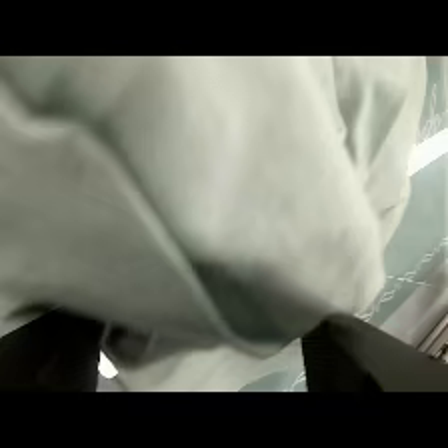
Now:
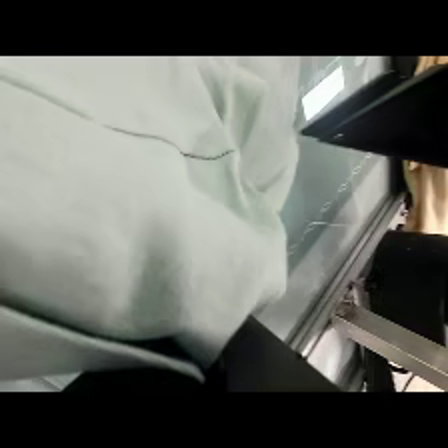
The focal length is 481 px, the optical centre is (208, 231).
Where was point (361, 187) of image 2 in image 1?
out of view
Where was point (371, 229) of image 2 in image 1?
out of view
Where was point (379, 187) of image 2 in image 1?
out of view
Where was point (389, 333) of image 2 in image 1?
out of view
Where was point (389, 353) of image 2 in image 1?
out of view
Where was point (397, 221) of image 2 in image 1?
out of view
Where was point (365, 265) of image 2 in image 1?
out of view
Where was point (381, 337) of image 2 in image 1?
out of view
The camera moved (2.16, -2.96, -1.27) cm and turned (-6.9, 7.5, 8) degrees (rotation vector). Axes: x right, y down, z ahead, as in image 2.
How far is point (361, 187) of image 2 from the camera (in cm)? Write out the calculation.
In image 1: out of view, so can't triangulate
Estimated depth: about 50.4 cm
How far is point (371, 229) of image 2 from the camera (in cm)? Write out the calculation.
In image 1: out of view, so can't triangulate
Estimated depth: about 53.1 cm
